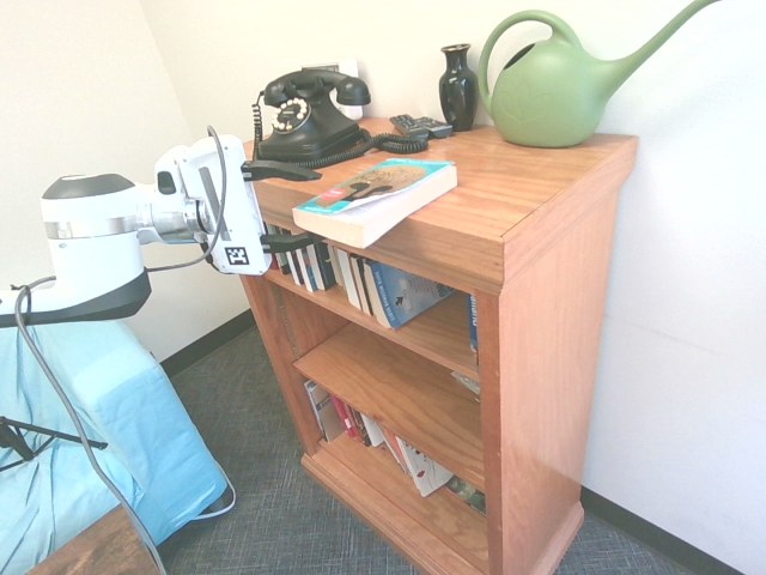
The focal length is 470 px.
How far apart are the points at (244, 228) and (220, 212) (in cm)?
3.7
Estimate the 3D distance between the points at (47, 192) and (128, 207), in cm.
8.3
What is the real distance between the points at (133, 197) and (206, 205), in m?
0.09
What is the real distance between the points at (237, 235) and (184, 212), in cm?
7.3
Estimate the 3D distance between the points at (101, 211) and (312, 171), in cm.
25.2
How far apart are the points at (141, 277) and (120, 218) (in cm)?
7.7
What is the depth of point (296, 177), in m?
0.60
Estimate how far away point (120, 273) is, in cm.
56.6
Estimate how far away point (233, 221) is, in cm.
63.8
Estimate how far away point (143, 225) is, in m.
0.61
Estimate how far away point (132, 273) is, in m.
0.58
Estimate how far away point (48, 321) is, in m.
0.54
